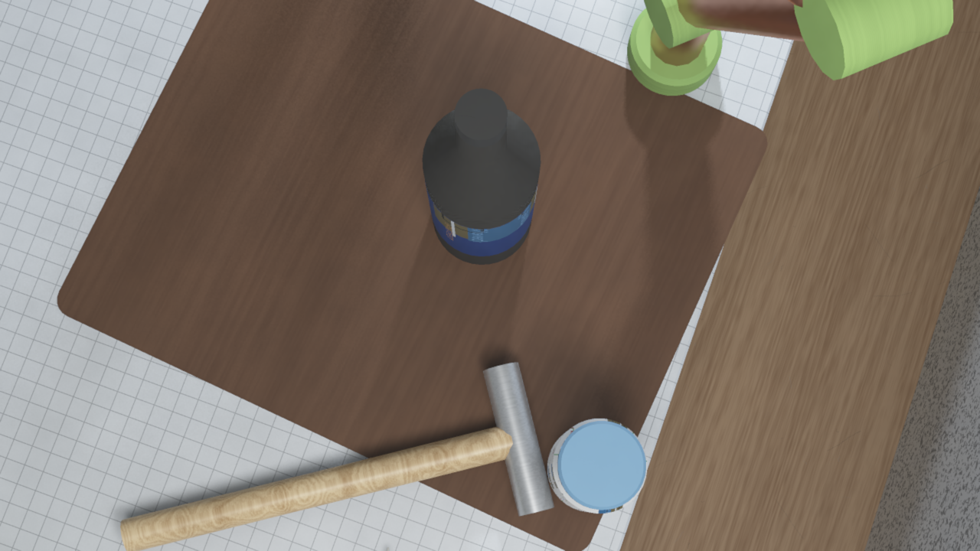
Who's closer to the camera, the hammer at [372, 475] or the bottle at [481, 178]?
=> the bottle
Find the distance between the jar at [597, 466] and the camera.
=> 97.1 centimetres
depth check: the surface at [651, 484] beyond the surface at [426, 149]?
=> yes
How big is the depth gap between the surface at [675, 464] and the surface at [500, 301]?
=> 57.9 centimetres
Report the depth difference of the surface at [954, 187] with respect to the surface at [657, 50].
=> 64.9 centimetres
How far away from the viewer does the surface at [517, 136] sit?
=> 89.9 centimetres
